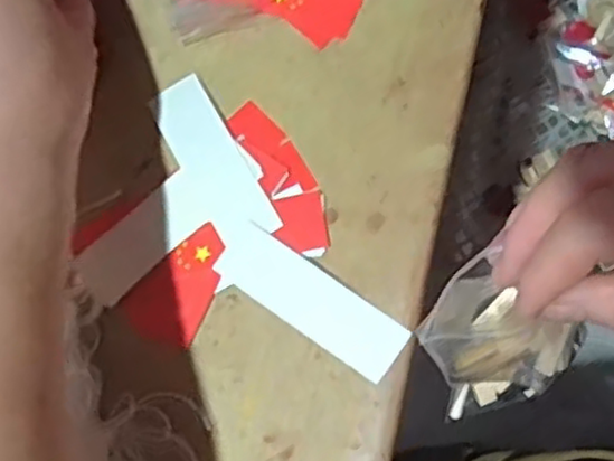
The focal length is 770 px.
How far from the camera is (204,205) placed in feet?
1.18

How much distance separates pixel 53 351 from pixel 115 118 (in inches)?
5.83

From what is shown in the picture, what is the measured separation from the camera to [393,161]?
34.8 cm

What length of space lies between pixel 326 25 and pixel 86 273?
0.514ft

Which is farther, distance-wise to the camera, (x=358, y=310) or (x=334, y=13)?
(x=334, y=13)

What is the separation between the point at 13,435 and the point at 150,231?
134 millimetres

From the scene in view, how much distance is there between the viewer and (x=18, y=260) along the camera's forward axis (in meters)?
0.28

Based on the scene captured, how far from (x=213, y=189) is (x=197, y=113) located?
3.9cm

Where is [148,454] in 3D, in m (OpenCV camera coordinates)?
(-0.064, 0.095, 0.343)

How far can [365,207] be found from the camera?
0.35m

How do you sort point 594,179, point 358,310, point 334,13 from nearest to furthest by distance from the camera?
point 594,179, point 358,310, point 334,13

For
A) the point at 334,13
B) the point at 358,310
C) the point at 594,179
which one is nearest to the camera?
the point at 594,179

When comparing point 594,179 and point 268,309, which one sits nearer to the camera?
point 594,179

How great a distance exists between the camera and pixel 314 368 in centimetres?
33.9

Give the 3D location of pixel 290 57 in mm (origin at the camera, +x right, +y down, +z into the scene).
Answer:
(-5, -81, 373)

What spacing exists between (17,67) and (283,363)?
153mm

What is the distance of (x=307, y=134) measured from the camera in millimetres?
363

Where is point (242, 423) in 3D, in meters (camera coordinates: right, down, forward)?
(-0.025, 0.083, 0.340)

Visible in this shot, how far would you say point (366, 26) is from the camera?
366 mm

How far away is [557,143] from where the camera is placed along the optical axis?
730 millimetres

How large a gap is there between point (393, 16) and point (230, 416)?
0.20m

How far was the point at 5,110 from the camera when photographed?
0.997ft
